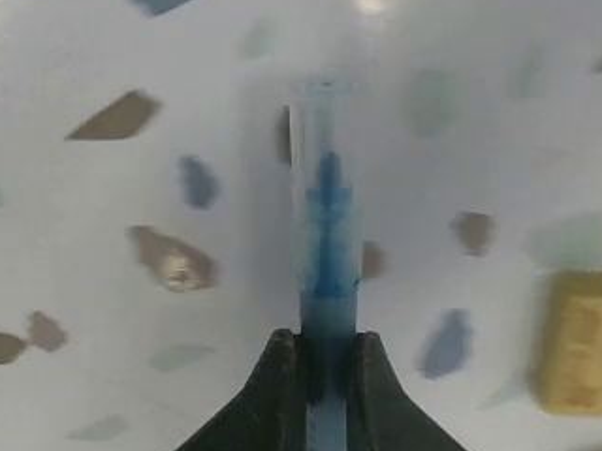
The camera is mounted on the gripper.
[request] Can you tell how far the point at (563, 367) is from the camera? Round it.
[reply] 16 cm
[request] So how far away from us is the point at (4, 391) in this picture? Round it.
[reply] 17 cm
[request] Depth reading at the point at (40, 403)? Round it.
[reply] 17 cm
